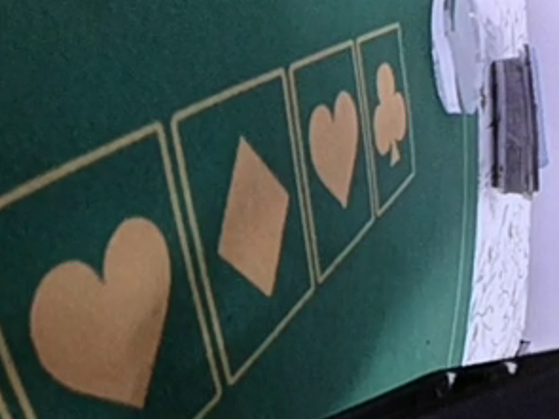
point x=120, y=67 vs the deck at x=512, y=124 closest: point x=120, y=67
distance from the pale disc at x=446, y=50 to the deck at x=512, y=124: 5.8 in
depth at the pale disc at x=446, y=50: 10.3 in
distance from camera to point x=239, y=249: 5.1 in
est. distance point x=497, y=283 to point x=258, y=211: 13.7 in
